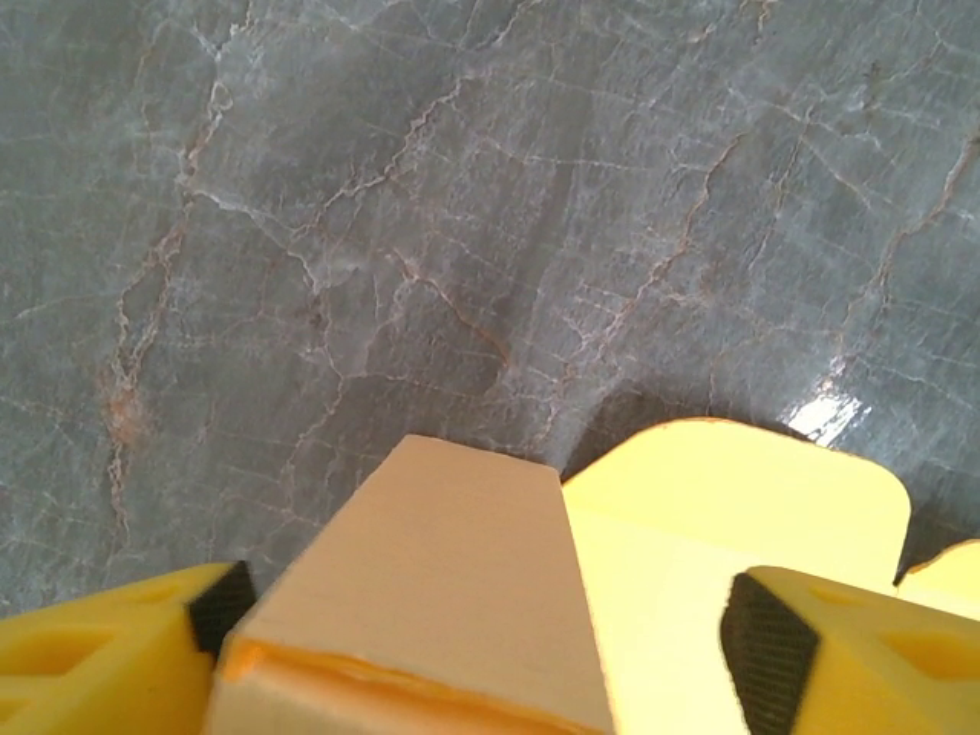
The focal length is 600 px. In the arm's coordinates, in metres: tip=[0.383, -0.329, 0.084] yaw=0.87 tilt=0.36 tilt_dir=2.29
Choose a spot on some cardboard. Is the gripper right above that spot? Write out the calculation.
Cardboard: pixel (434, 611)
Going straight down, the gripper lands at: (490, 591)
Error right in the picture ≈ -0.008 m
Error up in the picture ≈ 0.006 m (measured parallel to the ground, though from here the point appears below the landing spot)
Picture right, in the arm's axes = (cos(yaw), sin(yaw)) = (cos(0.87), sin(0.87)) = (0.645, 0.764)
Picture up, in the arm's axes = (-sin(yaw), cos(yaw)) = (-0.764, 0.645)
Move = error right * picture right + error up * picture up = -0.008 * (0.645, 0.764) + 0.006 * (-0.764, 0.645) = (-0.010, -0.002) m
Goal = tip + move = (0.383, -0.329) + (-0.010, -0.002) = (0.373, -0.331) m
Length of the move = sqrt((-0.010)^2 + (-0.002)^2) = 0.010 m
Lined up (within 0.02 m)? 0.010 < 0.02, so yes
